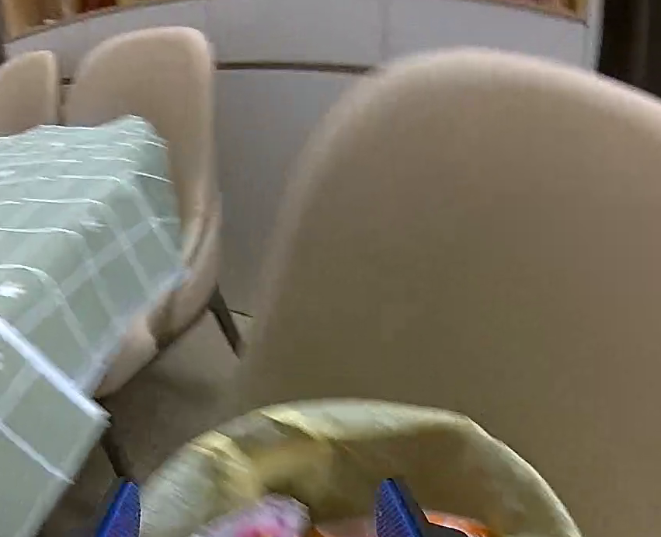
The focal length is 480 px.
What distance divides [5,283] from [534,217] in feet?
1.025

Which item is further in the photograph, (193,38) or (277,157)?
(277,157)

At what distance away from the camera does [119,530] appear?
86 mm

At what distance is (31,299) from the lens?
0.774ft

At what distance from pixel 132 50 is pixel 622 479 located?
3.388 ft

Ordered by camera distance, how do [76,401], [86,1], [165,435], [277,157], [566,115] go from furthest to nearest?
1. [86,1]
2. [277,157]
3. [165,435]
4. [566,115]
5. [76,401]

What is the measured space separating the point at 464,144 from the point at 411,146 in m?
0.035

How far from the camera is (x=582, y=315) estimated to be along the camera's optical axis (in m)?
0.250

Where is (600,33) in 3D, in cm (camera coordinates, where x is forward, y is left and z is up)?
(77.3, -55.1, 49.6)

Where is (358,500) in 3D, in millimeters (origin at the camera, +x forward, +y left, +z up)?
(230, -17, -119)

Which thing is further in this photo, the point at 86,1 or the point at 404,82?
the point at 86,1

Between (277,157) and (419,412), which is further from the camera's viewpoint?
(277,157)

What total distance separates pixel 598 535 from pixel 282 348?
265 mm

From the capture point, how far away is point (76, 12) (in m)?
1.290

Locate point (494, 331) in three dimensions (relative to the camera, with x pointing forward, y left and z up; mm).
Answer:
(278, -100, -34)

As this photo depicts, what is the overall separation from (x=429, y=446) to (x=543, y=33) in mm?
913

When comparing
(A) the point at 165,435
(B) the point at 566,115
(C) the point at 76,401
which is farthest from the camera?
(A) the point at 165,435

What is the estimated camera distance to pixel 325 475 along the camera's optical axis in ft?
0.746

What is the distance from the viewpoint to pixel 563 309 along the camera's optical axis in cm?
25.6

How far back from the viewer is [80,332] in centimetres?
26.8

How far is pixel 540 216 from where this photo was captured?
264 millimetres

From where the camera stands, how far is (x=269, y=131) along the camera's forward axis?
1.128 m

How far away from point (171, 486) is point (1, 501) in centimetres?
9.0
